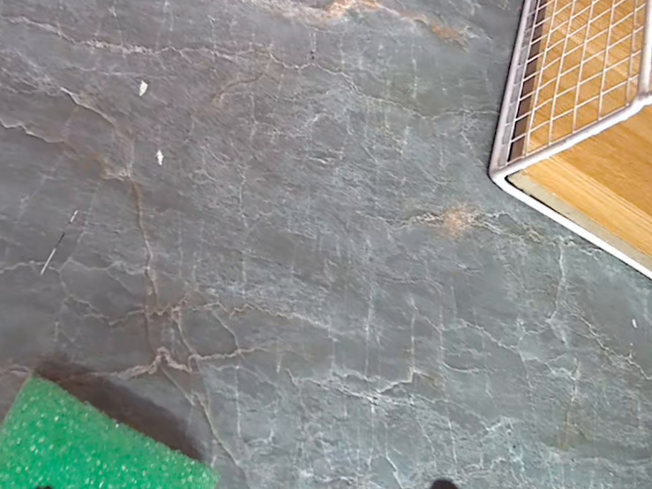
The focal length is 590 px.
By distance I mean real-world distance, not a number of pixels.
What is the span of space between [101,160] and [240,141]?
60mm

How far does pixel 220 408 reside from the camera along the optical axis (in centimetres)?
22.1

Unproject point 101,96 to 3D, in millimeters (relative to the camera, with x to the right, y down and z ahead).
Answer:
(-91, -56, 226)

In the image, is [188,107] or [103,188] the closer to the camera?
[103,188]

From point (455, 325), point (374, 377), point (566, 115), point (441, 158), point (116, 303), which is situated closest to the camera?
point (116, 303)

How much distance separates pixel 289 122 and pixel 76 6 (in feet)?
0.337

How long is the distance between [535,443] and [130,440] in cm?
18.0

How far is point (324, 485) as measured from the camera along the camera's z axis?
0.234 meters

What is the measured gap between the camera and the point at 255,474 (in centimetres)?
22.2

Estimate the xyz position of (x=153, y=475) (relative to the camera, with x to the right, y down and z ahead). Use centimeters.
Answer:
(-5.5, 6.6, 18.6)

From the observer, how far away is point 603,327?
321 millimetres

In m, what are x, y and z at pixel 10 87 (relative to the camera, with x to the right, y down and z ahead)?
(-0.122, -0.056, 0.210)

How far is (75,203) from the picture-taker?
0.212 m

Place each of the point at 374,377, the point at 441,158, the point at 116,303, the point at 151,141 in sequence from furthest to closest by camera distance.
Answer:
the point at 441,158 > the point at 374,377 > the point at 151,141 > the point at 116,303

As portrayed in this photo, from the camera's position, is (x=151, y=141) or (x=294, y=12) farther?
(x=294, y=12)

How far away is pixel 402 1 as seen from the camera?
0.316 m

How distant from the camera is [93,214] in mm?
214

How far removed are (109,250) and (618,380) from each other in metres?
0.245

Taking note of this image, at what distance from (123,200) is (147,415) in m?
0.074

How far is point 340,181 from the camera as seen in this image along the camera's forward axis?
0.270 metres

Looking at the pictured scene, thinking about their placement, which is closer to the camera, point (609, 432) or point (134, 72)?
point (134, 72)

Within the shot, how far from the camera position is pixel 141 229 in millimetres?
222

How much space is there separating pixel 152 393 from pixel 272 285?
61 mm
